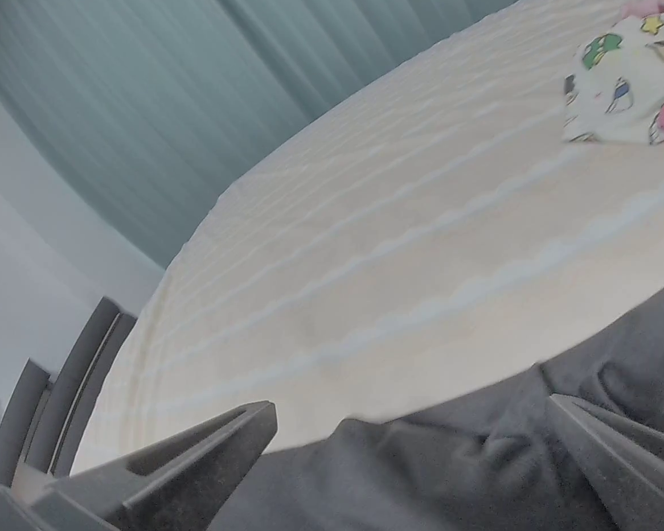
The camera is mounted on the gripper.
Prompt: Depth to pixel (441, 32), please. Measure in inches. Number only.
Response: 40.3

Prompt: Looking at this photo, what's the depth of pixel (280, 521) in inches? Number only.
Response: 5.2

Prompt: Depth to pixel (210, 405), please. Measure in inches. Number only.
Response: 11.0

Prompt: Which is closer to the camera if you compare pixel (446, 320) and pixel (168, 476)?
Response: pixel (168, 476)

